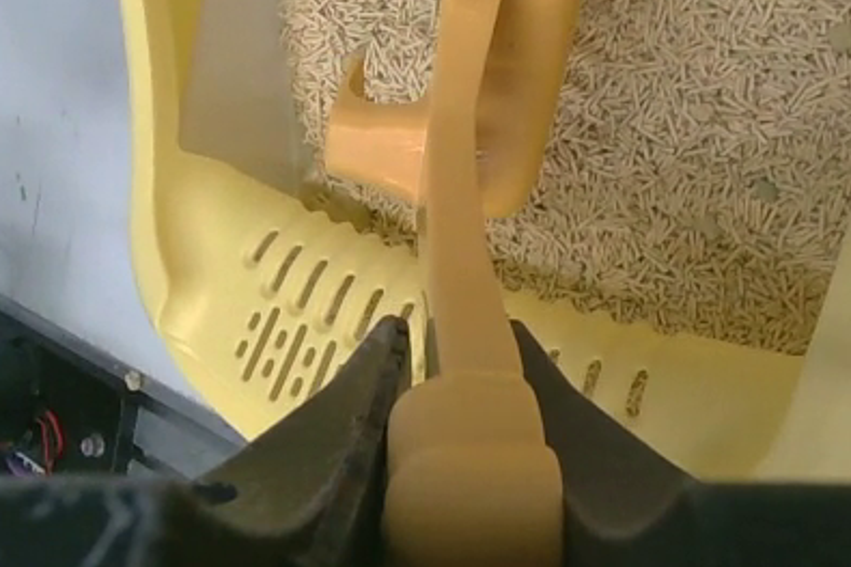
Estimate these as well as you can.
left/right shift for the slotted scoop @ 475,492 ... right by 0.1 inches
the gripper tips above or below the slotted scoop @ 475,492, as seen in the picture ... above
